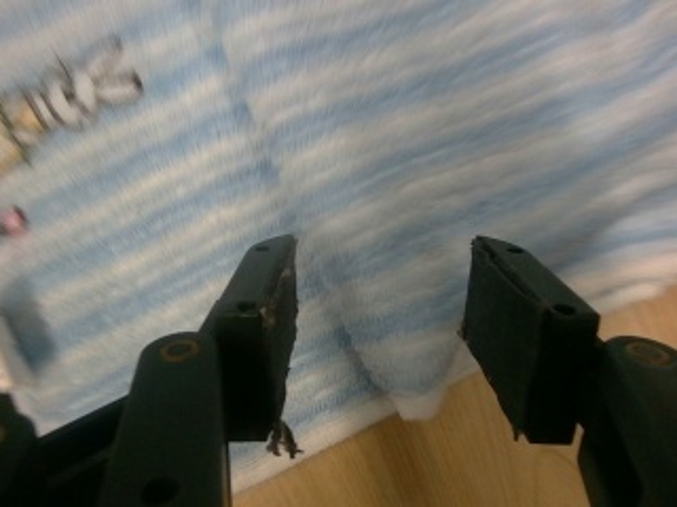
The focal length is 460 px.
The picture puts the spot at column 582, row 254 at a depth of 12 cm.
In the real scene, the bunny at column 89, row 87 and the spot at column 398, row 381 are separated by 11 cm, point to point.
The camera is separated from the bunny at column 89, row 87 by 11 cm.
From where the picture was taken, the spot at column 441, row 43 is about 12 cm away.
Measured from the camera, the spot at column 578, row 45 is 12 cm away.
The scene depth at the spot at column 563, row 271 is 12 cm.
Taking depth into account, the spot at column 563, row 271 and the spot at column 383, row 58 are 7 cm apart.
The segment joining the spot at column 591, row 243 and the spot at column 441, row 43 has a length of 7 cm.
